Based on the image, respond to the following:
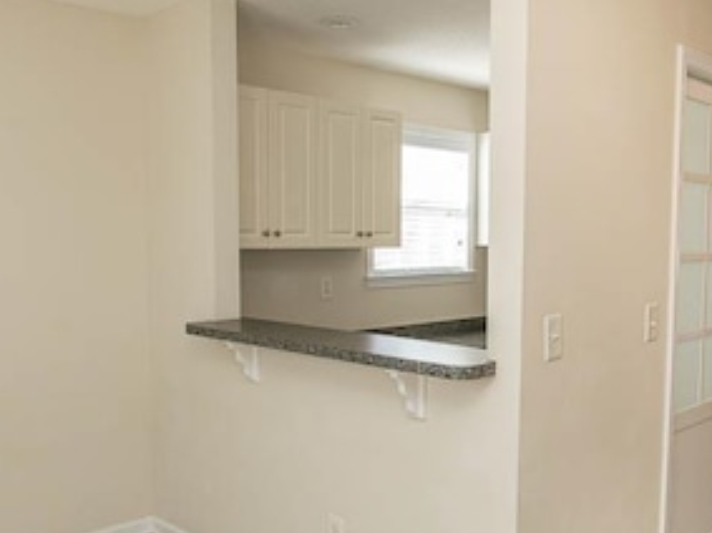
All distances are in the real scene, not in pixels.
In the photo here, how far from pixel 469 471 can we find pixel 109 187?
7.06 ft

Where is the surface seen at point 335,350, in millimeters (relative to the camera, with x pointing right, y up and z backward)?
(-60, -268, -2498)

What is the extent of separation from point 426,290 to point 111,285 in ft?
6.83

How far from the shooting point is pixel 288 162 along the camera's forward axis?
12.7 feet

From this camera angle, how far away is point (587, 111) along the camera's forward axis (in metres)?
2.40

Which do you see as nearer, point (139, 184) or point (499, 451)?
point (499, 451)

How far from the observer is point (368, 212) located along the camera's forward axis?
4.25 meters

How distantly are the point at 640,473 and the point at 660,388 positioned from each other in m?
0.32

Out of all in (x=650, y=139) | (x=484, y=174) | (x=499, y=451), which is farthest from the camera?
(x=484, y=174)

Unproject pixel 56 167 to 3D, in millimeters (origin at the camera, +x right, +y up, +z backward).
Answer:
(-1248, 407, -3476)

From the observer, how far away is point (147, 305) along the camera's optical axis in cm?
377

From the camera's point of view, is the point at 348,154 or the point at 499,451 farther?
the point at 348,154

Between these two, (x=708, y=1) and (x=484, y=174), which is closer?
(x=708, y=1)

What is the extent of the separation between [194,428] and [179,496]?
1.21ft

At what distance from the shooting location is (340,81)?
4.53 meters

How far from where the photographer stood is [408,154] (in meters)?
5.06

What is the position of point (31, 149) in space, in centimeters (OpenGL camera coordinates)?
(-132, 47, -340)

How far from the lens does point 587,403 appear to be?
2.46m

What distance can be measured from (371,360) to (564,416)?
616 millimetres

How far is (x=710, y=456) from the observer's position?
334cm

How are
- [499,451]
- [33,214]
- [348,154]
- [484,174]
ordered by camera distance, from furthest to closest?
[484,174], [348,154], [33,214], [499,451]

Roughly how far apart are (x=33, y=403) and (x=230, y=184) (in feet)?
4.09

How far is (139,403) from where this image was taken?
3763 mm
